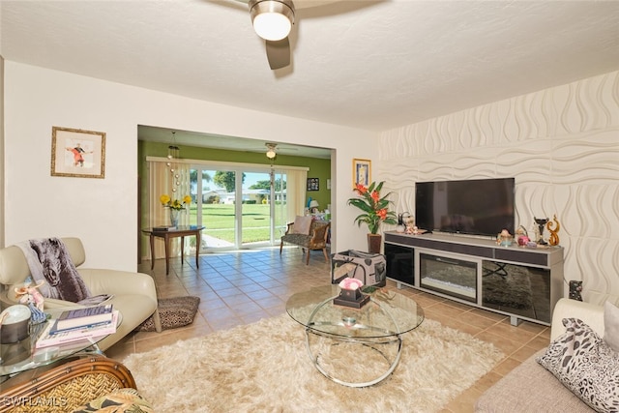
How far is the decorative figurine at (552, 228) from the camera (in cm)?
281.4
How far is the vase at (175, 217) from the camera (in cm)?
499.2
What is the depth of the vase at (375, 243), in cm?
455.5
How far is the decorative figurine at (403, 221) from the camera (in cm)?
421.5
